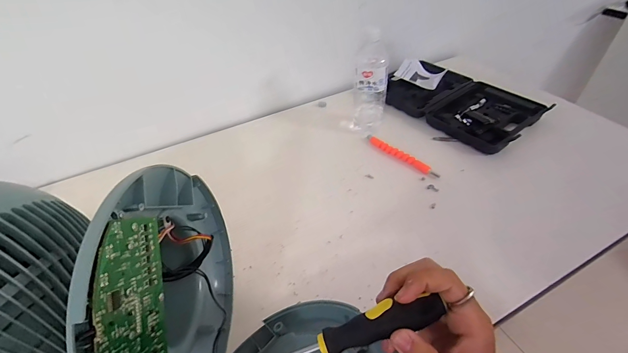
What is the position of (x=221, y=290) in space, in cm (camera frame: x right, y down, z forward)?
(-12.4, 15.4, 42.6)

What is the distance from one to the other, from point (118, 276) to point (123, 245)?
0.077 feet

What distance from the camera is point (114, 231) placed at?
24.1cm

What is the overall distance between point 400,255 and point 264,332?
0.219 metres

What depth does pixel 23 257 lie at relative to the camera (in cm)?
26.3

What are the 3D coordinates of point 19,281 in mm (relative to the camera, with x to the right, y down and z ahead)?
(-238, 84, 255)

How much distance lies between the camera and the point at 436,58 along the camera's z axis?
3.251 ft

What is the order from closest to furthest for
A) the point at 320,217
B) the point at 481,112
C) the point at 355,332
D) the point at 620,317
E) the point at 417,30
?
the point at 355,332, the point at 320,217, the point at 481,112, the point at 417,30, the point at 620,317

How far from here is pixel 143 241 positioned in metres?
0.272

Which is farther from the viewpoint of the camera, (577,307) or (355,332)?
(577,307)

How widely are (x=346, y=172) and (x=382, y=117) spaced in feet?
0.513

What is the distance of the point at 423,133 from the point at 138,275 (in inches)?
22.67

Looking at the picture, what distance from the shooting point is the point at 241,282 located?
448 mm

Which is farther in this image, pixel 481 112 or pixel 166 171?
pixel 481 112

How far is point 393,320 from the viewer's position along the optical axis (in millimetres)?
250

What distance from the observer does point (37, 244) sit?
277 mm

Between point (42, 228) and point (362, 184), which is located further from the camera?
point (362, 184)

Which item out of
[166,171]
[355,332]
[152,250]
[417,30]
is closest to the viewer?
[355,332]

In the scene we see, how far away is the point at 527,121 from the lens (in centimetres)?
62.1

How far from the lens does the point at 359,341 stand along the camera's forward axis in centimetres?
25.2

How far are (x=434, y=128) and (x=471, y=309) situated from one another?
49.2cm

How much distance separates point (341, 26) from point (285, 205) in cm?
71.6

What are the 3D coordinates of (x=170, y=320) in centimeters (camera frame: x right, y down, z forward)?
(-17.3, 17.3, 38.1)
